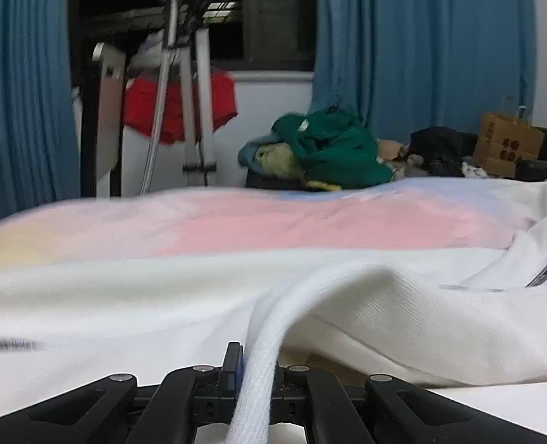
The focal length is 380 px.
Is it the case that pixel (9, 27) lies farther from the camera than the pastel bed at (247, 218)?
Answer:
Yes.
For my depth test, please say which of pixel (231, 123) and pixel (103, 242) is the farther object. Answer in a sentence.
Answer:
Of pixel (231, 123) and pixel (103, 242), the one sitting further away is pixel (231, 123).
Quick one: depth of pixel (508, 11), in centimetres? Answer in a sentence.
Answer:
The z-distance from the camera to pixel (508, 11) is 162 cm.
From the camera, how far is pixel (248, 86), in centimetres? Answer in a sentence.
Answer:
From the lens, pixel (248, 86) is about 164 cm away.
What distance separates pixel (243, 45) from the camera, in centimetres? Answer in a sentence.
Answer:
Measured from the camera, pixel (243, 45) is 173 cm away.
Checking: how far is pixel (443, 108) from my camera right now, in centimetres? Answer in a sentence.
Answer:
Relative to the camera, pixel (443, 108) sits at a depth of 173 cm.
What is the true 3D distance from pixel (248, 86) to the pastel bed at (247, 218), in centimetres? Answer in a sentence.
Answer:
A string stretched from pixel (248, 86) to the pastel bed at (247, 218) would measure 134 cm.
